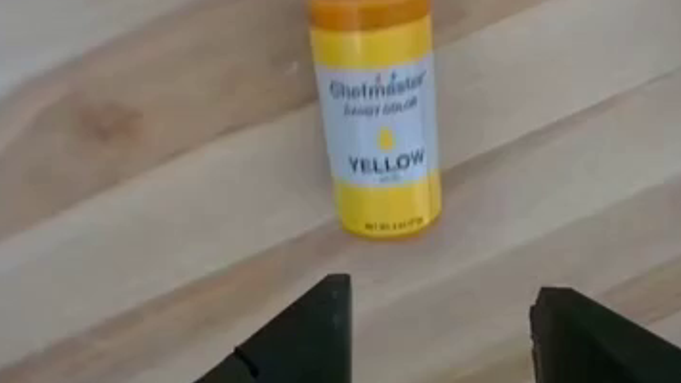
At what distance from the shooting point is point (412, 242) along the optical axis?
234 millimetres

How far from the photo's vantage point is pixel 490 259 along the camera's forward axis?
9.64 inches

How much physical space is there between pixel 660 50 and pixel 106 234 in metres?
0.203

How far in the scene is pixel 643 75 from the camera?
0.706 feet

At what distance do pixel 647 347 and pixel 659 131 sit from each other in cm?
18.0

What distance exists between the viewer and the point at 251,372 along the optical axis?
2.75 inches

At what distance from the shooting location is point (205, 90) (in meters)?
0.195

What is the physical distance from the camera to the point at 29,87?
18.7 centimetres

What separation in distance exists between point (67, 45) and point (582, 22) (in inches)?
6.32

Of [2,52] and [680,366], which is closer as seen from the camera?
[680,366]

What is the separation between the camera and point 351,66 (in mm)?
164

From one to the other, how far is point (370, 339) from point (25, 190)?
137mm

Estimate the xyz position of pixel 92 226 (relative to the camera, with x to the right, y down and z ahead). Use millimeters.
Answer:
(-81, 12, 212)

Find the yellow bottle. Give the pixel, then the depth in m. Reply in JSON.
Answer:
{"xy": [373, 117], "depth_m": 0.170}

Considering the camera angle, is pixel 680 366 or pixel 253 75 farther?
pixel 253 75

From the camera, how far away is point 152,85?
0.192m

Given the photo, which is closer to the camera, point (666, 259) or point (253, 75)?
point (253, 75)

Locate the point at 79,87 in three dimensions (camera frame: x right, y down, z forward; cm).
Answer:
(-7.6, -3.1, 18.9)
